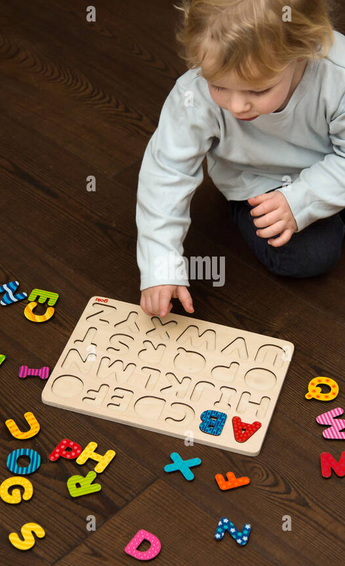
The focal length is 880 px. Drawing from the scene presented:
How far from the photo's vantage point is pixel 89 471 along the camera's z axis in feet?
3.42

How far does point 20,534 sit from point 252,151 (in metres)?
0.56

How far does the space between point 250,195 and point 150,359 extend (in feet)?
0.89

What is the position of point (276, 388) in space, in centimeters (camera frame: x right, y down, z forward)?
(13, 13, 110)

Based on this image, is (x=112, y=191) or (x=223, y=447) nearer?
(x=223, y=447)

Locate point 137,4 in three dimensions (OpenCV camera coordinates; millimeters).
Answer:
(-66, -525, 1677)

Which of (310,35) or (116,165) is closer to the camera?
(310,35)

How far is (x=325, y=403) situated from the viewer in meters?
1.10

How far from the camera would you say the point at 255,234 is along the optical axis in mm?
1238

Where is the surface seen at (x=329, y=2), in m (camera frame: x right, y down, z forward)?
(0.19, -0.34, 1.08)

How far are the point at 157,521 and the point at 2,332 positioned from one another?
0.35 m

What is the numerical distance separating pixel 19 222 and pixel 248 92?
0.47 meters

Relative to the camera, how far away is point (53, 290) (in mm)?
1234

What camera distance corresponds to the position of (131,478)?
104 cm

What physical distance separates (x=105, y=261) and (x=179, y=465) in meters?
0.36

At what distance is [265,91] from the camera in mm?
1012

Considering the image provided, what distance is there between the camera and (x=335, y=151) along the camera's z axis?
1142 mm

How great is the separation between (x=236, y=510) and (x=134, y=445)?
0.49 feet

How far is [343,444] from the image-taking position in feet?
3.47

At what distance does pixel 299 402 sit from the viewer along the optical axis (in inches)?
43.3

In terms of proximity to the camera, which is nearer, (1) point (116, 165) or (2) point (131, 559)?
(2) point (131, 559)
